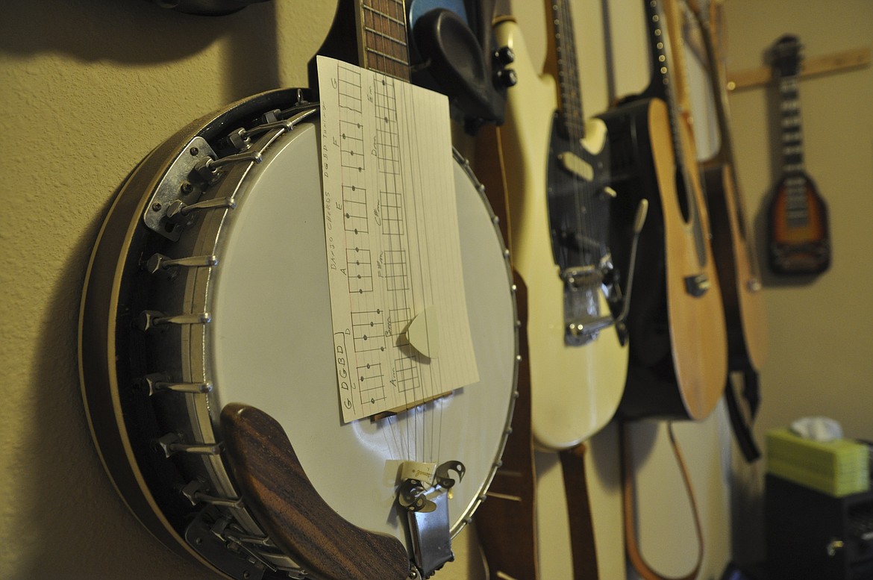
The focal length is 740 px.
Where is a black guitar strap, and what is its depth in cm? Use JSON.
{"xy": [744, 417], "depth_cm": 129.0}
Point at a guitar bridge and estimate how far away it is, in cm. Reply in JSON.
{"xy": [583, 304], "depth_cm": 76.0}
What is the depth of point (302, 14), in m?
0.61
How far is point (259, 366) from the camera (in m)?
0.47
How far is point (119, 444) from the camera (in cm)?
47.3
